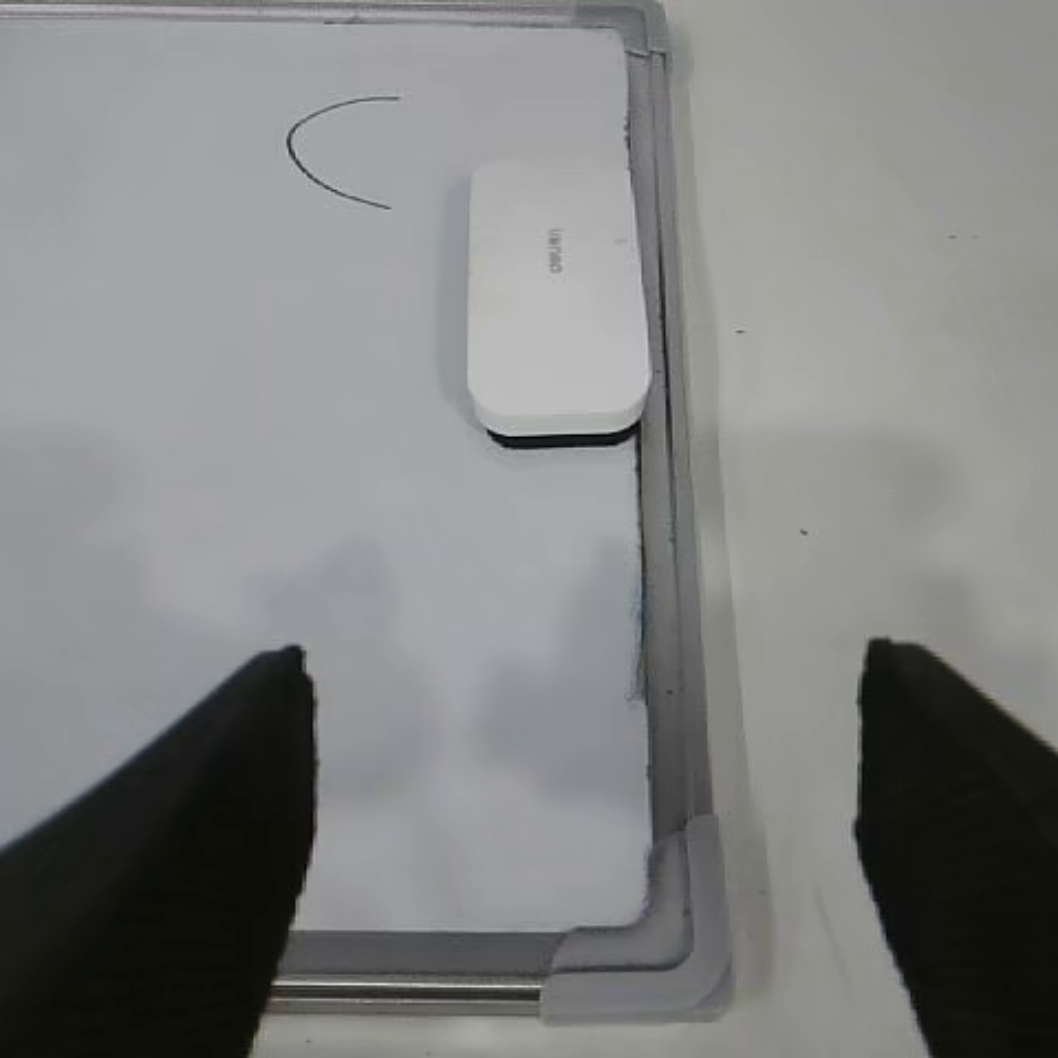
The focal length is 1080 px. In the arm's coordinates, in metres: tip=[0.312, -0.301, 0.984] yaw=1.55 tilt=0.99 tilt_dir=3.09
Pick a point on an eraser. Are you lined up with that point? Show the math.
Eraser: pixel (556, 296)
Spot straight below the gripper: (547, 968)
Offset right in the picture ≈ 0.003 m
Offset up in the picture ≈ 0.206 m
Picture right, in the arm's axes = (cos(yaw), sin(yaw)) = (cos(1.55), sin(1.55)) = (0.021, 1.000)
Picture up, in the arm's axes = (-sin(yaw), cos(yaw)) = (-1.000, 0.021)
Move = offset right · picture right + offset up · picture up = 0.003 · (0.021, 1.000) + 0.206 · (-1.000, 0.021) = (-0.206, 0.007) m
Target = tip + move = (0.312, -0.301) + (-0.206, 0.007) = (0.106, -0.294) m
Length of the move = √((-0.206)² + 0.007²) = 0.206 m
Lined up (within 0.02 m)? 0.206 ≥ 0.02, so no
